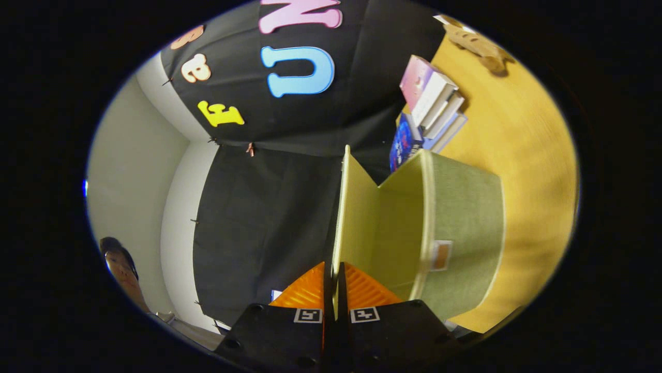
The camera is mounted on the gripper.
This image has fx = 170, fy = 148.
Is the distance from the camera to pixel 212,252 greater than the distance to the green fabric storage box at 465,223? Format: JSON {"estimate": true}
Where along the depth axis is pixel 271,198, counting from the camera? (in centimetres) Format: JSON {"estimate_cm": 109.7}
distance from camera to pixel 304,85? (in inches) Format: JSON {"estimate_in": 23.7}
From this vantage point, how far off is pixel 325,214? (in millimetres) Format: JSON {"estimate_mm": 1027}
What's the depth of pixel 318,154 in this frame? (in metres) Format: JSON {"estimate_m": 1.133}
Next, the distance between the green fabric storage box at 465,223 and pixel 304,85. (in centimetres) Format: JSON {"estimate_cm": 79.6}
